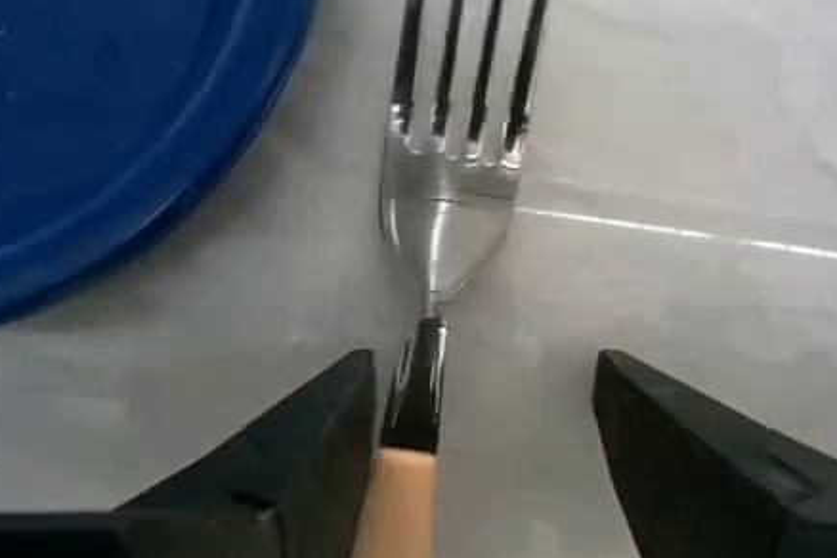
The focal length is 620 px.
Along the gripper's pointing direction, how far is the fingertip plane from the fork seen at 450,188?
~0.010 meters.
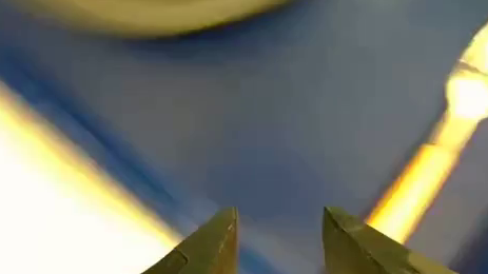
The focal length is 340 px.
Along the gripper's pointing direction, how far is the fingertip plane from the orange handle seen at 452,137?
~0.102 meters.
